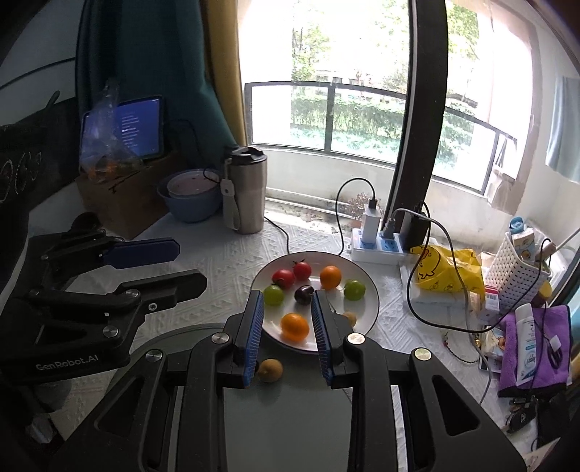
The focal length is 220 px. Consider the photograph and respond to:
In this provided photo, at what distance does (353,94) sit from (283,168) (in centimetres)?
89.2

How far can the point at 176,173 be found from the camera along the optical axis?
0.488 m

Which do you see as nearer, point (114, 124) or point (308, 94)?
point (114, 124)

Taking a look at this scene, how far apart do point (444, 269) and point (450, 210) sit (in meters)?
1.683

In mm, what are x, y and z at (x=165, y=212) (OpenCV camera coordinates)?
(-305, -62, 499)

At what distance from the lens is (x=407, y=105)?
13.76 inches

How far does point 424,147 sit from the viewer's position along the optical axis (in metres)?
0.344

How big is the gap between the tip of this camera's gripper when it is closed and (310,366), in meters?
0.159

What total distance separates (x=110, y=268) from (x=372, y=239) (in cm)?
51.2

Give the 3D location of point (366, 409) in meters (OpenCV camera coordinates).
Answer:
(0.022, 0.048, 0.045)

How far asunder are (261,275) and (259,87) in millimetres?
1925

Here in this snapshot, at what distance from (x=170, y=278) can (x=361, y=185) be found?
1752mm

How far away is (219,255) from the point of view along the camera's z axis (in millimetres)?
396

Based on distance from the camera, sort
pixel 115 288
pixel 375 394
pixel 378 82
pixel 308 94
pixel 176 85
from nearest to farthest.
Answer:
pixel 375 394 → pixel 115 288 → pixel 176 85 → pixel 378 82 → pixel 308 94

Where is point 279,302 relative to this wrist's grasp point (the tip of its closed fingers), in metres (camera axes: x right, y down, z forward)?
(-0.012, 0.053, 0.167)

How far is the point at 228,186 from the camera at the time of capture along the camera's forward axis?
0.376 meters

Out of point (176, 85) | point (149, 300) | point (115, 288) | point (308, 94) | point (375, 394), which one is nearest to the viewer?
point (375, 394)

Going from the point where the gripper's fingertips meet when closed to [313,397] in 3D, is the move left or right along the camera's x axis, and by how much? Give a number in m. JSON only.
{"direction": "right", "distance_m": 0.028}

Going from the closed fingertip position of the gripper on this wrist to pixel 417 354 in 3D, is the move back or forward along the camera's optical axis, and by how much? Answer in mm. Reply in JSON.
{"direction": "back", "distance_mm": 66}

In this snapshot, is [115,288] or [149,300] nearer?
[149,300]

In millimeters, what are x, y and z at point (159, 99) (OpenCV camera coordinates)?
(-330, -357, 428)

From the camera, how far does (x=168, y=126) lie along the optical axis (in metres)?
0.476

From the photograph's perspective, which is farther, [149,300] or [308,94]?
[308,94]

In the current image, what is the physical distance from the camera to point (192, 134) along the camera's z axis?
52.4 centimetres

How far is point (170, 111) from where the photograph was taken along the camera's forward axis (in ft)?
1.499

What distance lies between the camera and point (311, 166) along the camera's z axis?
1.848 m

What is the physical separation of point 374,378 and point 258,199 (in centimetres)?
38.3
